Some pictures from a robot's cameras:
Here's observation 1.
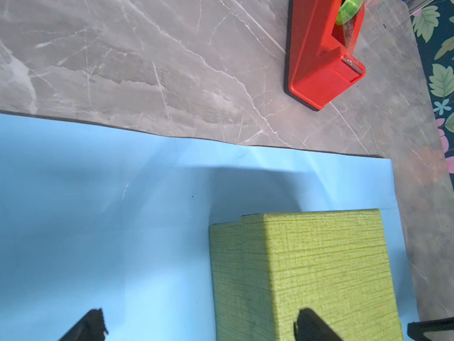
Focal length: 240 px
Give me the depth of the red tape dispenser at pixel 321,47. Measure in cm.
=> about 27.9 centimetres
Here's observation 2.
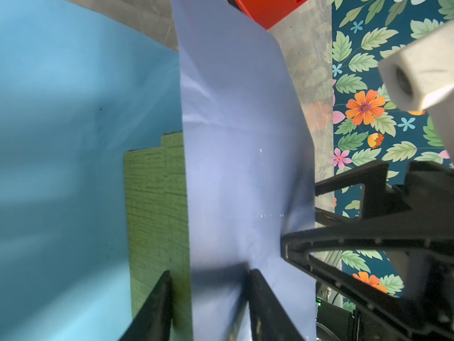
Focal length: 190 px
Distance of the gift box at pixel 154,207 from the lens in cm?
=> about 8.7 centimetres
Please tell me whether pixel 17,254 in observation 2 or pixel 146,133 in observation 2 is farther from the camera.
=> pixel 146,133 in observation 2
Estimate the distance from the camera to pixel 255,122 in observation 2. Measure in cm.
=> about 8.7 centimetres
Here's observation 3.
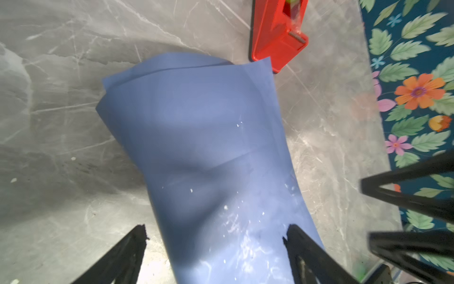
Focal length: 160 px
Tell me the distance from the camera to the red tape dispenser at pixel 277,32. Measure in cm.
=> about 21.4 centimetres
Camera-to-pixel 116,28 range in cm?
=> about 17.5 centimetres
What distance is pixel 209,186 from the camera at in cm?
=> about 12.0 centimetres
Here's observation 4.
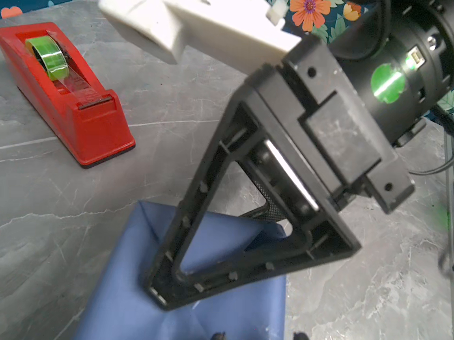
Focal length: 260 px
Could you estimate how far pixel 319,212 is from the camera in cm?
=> about 9.1 centimetres
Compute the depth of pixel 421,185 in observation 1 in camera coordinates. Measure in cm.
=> about 46.3 centimetres
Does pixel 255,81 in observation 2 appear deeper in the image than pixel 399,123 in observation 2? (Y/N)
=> N
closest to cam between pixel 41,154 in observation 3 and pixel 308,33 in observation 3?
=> pixel 41,154 in observation 3
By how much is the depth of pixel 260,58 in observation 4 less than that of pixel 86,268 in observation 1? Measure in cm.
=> 2.4 centimetres
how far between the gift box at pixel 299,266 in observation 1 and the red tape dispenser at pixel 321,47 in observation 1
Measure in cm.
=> about 23.0 centimetres
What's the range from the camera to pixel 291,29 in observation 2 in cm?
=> about 30.8 centimetres
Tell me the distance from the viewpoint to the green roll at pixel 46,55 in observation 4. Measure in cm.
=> about 30.1 centimetres
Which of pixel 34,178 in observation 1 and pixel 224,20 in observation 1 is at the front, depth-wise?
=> pixel 34,178 in observation 1
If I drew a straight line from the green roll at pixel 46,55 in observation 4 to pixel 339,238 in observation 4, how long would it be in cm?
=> about 32.9 centimetres
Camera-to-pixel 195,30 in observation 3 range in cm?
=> about 21.9 centimetres
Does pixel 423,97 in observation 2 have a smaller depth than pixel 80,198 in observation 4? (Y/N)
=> Y
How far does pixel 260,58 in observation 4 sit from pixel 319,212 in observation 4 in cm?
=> about 7.2 centimetres
